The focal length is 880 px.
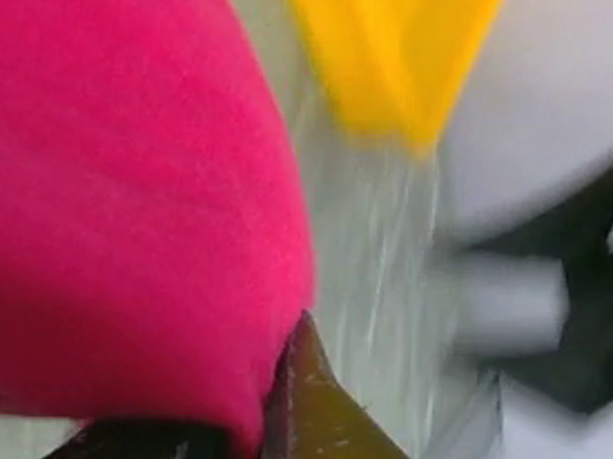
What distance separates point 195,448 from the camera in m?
0.085

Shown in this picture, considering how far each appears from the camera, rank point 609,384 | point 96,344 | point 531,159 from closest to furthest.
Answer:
1. point 96,344
2. point 609,384
3. point 531,159

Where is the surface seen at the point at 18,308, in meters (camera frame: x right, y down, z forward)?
(-0.033, 0.009, 0.101)

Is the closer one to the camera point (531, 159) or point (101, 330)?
point (101, 330)

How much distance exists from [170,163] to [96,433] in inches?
1.54

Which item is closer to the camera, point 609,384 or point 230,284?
point 230,284

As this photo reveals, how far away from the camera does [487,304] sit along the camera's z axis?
0.837 m

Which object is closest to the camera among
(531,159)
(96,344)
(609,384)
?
(96,344)

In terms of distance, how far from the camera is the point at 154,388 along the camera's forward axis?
100 millimetres

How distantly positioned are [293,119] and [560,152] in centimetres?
30.9

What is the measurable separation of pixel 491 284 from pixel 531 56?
21.7 centimetres

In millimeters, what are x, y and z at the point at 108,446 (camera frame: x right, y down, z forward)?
(-19, 21, 85)

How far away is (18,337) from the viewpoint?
0.332 feet

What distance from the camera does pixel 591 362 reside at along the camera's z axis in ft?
1.276

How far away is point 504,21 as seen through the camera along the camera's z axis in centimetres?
73.9

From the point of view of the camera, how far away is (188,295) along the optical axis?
0.105 metres

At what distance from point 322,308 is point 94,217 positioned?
0.479m

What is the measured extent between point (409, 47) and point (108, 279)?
1.872 feet

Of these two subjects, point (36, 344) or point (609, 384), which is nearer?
point (36, 344)

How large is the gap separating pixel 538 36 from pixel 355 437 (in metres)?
0.693

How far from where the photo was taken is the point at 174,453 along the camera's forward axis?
0.084 metres

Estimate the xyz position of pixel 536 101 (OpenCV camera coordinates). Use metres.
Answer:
(0.197, -0.110, 0.750)

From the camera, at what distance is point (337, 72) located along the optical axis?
0.567 metres
